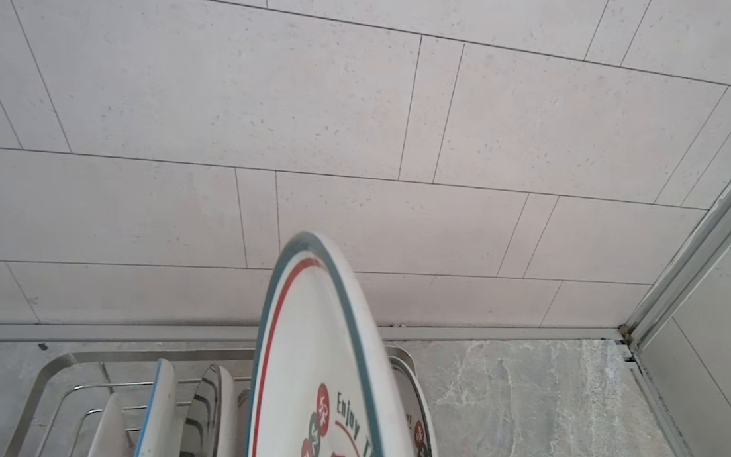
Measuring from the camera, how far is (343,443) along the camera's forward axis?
13.6 centimetres

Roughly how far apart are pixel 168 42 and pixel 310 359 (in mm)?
318

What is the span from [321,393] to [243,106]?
32.3 cm

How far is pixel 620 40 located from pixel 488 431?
0.389 meters

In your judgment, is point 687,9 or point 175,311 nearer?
point 687,9

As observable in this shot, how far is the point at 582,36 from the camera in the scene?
402mm

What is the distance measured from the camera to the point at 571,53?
0.410 meters

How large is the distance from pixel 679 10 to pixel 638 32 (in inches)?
1.34

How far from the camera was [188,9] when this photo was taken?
0.386 metres

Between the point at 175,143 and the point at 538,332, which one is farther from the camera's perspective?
the point at 538,332

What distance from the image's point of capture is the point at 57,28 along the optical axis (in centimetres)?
39.2

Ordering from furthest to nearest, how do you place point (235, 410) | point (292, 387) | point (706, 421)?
1. point (706, 421)
2. point (235, 410)
3. point (292, 387)

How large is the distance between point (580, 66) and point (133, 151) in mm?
413

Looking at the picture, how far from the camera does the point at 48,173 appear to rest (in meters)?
0.460

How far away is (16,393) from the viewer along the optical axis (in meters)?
0.475

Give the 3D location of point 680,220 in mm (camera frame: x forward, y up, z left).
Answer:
(528, 8, -397)

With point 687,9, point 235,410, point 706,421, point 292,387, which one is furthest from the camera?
point 706,421

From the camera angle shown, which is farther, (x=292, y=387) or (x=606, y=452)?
(x=606, y=452)

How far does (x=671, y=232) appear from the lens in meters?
0.537

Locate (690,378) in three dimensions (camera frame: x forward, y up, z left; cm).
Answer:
(53.7, -19.0, -44.5)

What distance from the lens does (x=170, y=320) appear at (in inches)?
22.72

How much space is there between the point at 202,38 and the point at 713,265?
2.017 feet

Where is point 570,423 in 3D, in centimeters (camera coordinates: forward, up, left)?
(48.8, -22.3, -25.0)
